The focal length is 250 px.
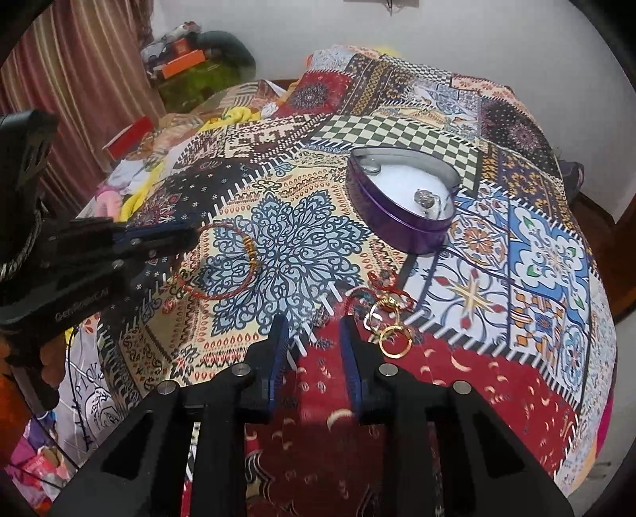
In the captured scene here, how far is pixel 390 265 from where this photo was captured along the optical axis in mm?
161

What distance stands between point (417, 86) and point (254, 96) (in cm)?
71.8

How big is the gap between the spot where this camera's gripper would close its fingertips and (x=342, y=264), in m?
0.054

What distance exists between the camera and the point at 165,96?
121.6cm

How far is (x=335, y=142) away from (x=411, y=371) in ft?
0.832

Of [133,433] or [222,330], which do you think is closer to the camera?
[133,433]

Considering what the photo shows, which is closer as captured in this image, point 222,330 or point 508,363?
point 508,363

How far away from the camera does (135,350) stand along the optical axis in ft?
0.495

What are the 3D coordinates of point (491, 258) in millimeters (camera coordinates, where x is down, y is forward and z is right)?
(-4, 163, 150)

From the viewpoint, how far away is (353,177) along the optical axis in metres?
0.187

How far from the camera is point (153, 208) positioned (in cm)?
23.0

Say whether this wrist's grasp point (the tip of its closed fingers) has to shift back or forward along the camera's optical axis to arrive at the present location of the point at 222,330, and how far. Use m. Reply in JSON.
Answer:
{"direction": "forward", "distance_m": 0.023}

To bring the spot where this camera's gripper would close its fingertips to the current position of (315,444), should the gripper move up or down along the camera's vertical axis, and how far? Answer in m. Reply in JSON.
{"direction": "down", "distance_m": 0.049}

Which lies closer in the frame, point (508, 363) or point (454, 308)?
point (508, 363)

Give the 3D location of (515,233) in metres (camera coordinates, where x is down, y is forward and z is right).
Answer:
(-0.029, 0.178, 0.203)

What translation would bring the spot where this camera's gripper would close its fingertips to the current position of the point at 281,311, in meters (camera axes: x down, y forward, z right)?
(-0.006, 0.023, -0.019)

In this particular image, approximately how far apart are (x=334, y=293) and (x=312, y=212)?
0.074 metres

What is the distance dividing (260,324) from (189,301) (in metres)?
0.068

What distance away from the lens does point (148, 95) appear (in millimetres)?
1169

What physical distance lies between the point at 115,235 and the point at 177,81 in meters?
1.653

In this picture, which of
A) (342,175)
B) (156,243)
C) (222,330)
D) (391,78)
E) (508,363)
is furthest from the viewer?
(391,78)

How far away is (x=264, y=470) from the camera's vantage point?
84 millimetres

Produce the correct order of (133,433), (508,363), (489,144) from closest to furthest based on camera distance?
(133,433) → (508,363) → (489,144)

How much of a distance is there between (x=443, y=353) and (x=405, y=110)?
526 millimetres

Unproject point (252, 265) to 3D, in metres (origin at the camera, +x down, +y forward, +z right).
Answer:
(0.002, 0.186, -0.045)

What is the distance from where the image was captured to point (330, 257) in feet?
0.550

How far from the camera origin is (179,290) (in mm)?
182
